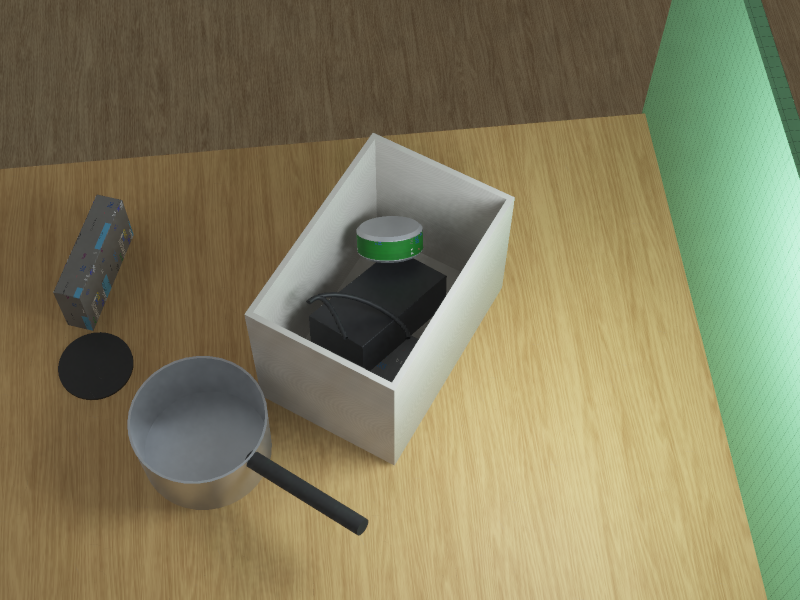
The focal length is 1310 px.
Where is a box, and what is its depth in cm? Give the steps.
Pixel: (94, 262)
Edge pixels: (68, 323), (119, 200)
Apparent size = sqrt((119 - 68)^2 + (323 - 200)^2) = 133 px
Real size: about 17.7 cm
Depth = focal length * real size / apparent size = 1310 * 17.7 / 133 = 174.3 cm
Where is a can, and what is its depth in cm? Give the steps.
Pixel: (389, 239)
Edge pixels: (357, 239), (422, 239)
Apparent size = 422 - 357 = 65 px
Real size: about 8.2 cm
Depth = focal length * real size / apparent size = 1310 * 8.2 / 65 = 165.3 cm
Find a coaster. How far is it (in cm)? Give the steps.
Pixel: (95, 366)
Edge pixels: (58, 366), (132, 366)
Apparent size = 132 - 58 = 74 px
Real size: about 9.8 cm
Depth = focal length * real size / apparent size = 1310 * 9.8 / 74 = 173.5 cm
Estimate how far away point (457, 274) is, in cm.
180.3
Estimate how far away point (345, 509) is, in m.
1.512
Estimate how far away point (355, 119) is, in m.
2.958
